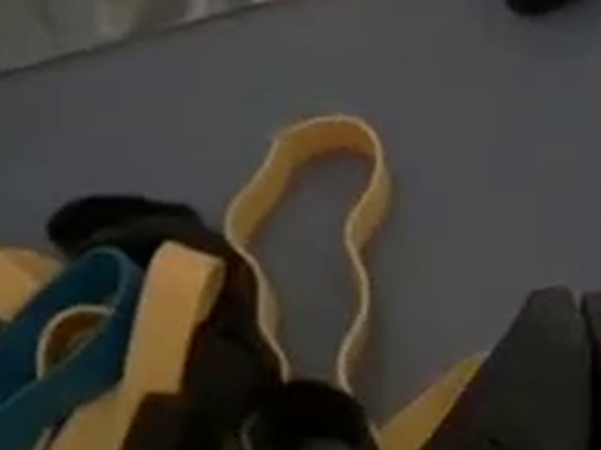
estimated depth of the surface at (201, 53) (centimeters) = 42.3
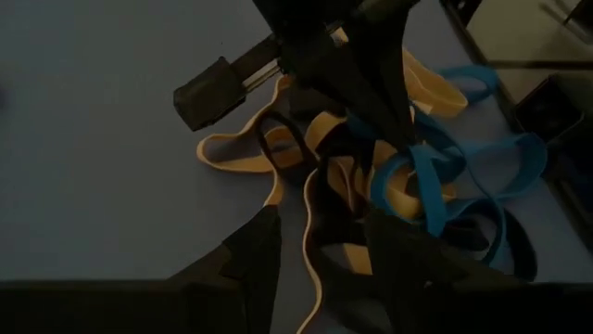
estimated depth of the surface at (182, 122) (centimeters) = 24.1
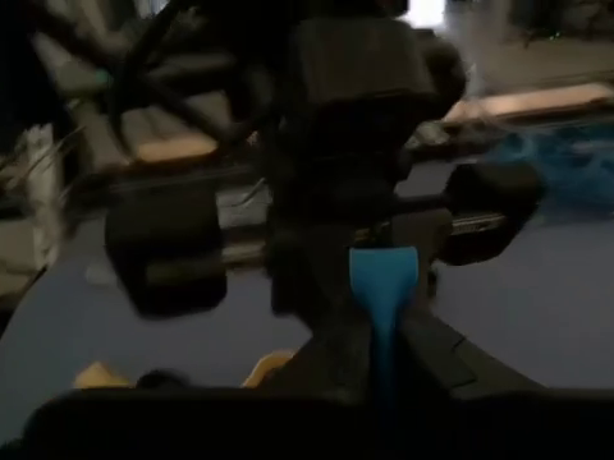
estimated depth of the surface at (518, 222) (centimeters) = 19.9
